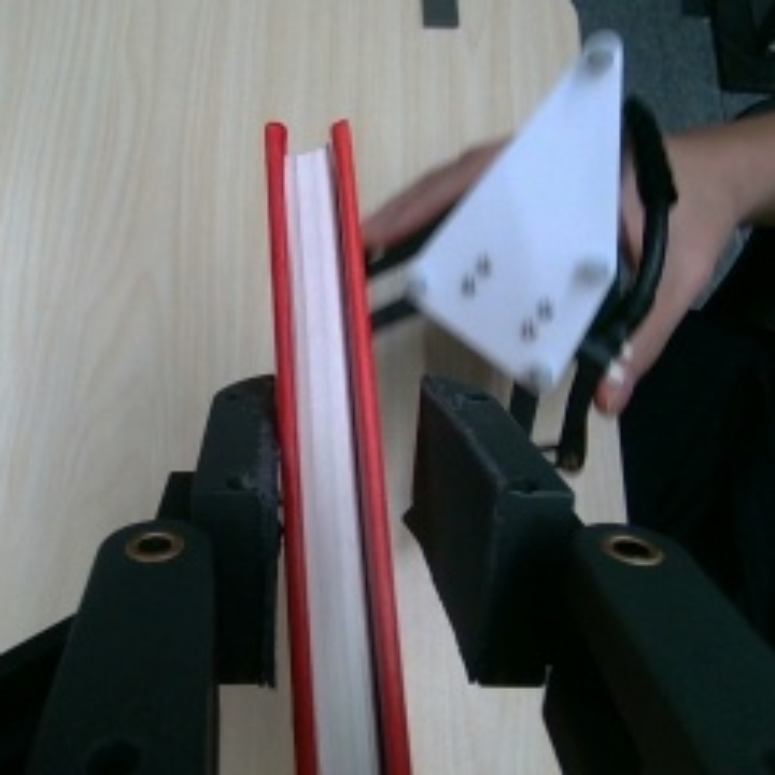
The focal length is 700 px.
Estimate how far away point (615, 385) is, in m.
0.241
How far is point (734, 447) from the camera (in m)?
0.407
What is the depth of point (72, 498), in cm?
32.4
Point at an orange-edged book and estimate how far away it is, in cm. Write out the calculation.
Position in the image: (337, 534)
Edges: (285, 451), (378, 446)
Apparent size = sqrt((378 - 285)^2 + (451 - 446)^2) = 93 px
Physical size ≈ 1.2 cm
Depth = focal length * physical size / apparent size = 700 * 1.2 / 93 = 9.0 cm
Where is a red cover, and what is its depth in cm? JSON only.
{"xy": [389, 692], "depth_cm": 8.3}
